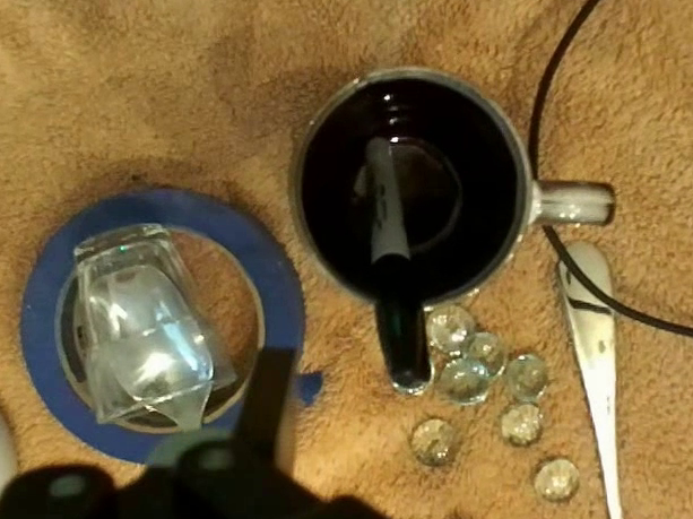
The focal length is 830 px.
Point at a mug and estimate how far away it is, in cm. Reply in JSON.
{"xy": [421, 199], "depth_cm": 32.9}
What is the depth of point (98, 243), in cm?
29.9
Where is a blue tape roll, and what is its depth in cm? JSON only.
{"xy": [184, 210], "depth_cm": 31.3}
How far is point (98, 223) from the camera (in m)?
0.313
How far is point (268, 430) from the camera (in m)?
0.127
